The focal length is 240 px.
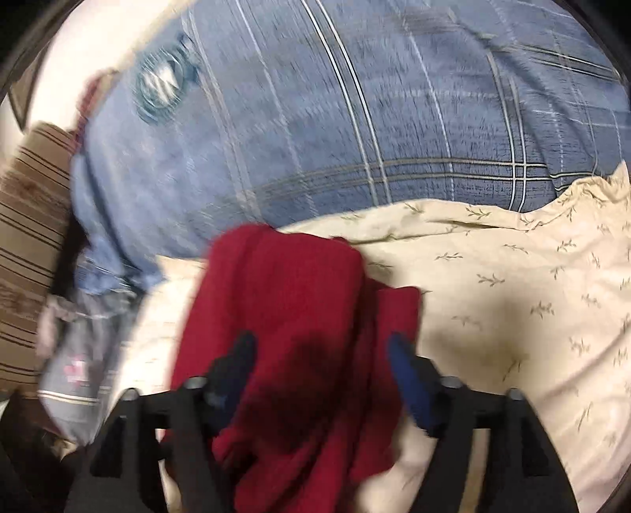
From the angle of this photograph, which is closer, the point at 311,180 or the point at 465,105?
the point at 465,105

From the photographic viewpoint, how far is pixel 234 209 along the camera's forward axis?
0.976 feet

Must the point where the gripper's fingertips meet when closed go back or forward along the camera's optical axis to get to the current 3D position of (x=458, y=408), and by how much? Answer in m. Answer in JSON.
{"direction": "back", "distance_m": 0.069}

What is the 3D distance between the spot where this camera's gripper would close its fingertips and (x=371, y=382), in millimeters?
56

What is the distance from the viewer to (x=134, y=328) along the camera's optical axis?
381 mm

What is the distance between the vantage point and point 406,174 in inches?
8.60

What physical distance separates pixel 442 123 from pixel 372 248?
0.490 ft

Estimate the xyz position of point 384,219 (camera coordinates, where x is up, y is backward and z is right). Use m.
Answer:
(0.053, -0.246, 0.068)

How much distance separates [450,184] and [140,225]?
50.1 cm

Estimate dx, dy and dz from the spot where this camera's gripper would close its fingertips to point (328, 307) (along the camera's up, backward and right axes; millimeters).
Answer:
(11, -33, 4)

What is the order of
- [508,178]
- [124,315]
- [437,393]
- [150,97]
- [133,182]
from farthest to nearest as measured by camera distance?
[124,315]
[133,182]
[150,97]
[508,178]
[437,393]

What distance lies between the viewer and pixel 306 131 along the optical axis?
0.730 feet

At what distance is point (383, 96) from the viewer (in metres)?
0.181

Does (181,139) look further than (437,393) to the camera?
Yes

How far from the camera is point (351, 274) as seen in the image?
0.173m

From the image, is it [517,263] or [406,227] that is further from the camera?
[406,227]

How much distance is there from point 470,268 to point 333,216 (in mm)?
155

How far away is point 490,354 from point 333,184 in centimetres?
21.6

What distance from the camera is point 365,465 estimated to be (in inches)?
4.46

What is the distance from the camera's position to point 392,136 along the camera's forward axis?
7.92 inches

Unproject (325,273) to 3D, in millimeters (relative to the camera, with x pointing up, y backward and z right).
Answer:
(-3, -173, 4)

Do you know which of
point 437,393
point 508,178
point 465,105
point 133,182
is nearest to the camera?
point 437,393

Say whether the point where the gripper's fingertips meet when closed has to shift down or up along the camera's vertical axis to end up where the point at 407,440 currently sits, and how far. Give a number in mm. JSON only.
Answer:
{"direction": "down", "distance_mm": 76}

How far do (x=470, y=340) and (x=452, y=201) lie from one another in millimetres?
141

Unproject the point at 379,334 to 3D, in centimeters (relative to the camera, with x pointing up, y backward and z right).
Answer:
(-4.7, -17.0, 4.4)

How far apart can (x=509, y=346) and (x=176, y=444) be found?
0.193m

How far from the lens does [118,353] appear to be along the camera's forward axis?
0.365m
